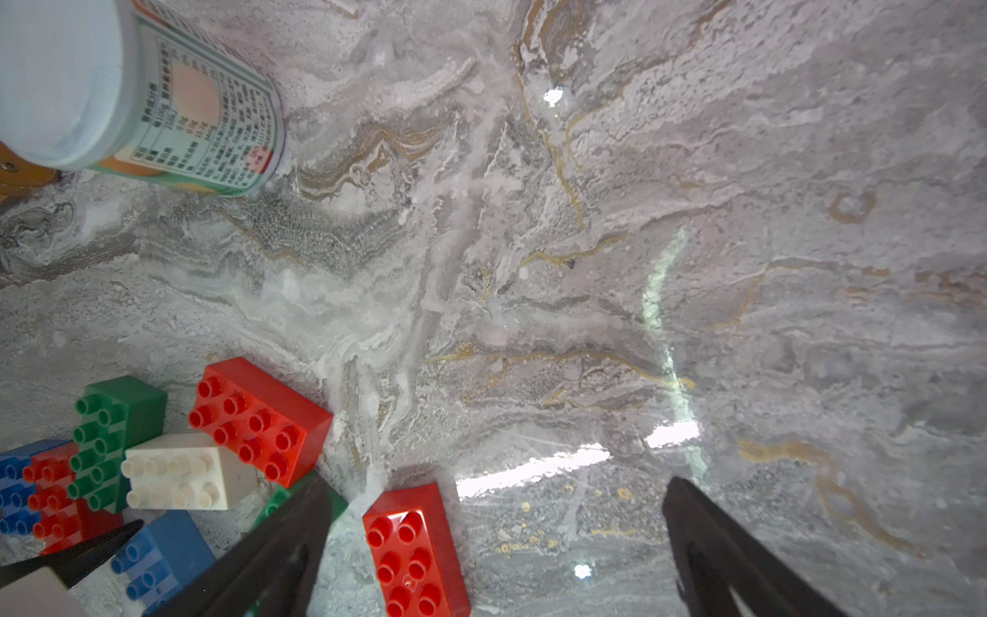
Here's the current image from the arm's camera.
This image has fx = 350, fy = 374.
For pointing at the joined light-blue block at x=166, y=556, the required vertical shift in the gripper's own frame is down.
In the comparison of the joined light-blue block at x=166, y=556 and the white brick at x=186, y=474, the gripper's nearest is the white brick.
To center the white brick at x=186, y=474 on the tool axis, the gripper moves 6.4 inches to the left and 2.7 inches down.
